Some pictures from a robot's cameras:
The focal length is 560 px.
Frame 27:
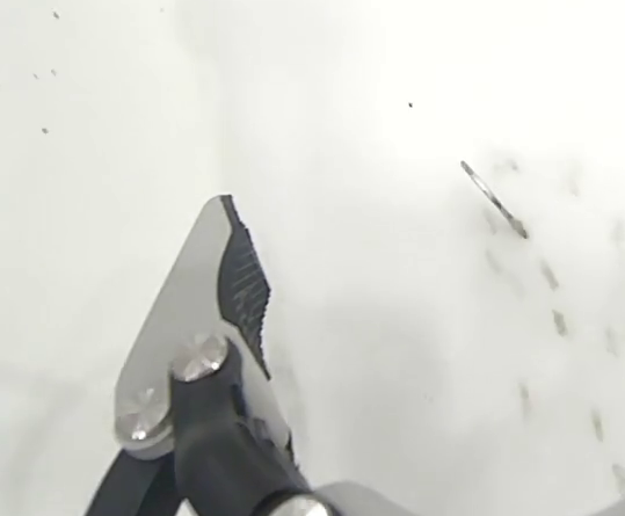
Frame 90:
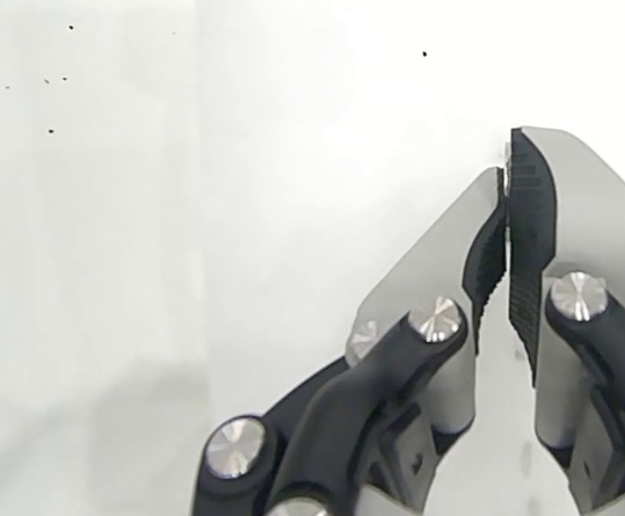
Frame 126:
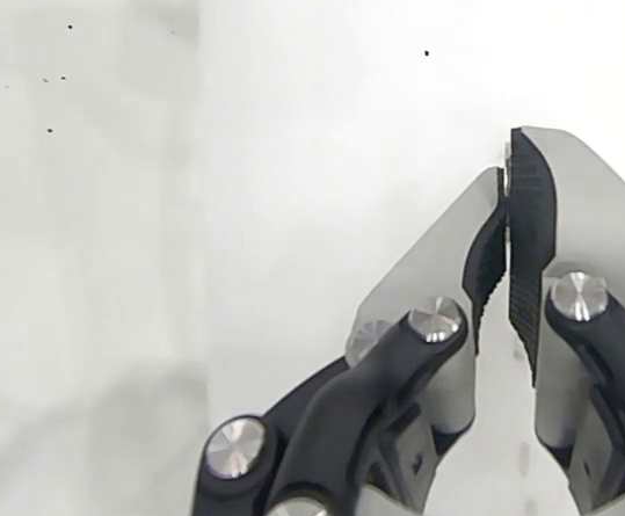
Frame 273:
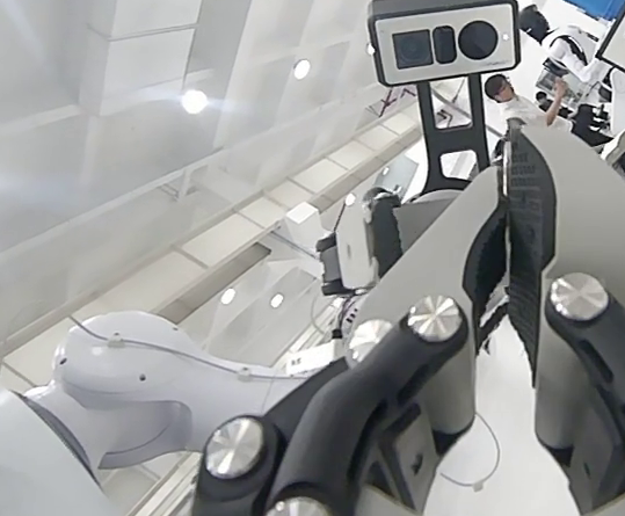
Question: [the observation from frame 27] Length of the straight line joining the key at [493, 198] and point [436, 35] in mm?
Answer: 59

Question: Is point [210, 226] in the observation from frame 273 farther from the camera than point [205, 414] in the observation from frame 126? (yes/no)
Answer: Yes.

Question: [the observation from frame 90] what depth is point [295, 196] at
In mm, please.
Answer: 189

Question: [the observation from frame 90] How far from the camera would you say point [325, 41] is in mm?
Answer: 187

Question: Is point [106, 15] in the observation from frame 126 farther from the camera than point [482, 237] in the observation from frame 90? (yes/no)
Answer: Yes.

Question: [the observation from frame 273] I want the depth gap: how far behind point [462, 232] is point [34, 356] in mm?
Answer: 5171

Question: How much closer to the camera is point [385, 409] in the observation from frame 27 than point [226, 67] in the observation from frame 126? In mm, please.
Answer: 40

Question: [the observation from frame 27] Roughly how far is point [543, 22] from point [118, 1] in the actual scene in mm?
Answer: 146

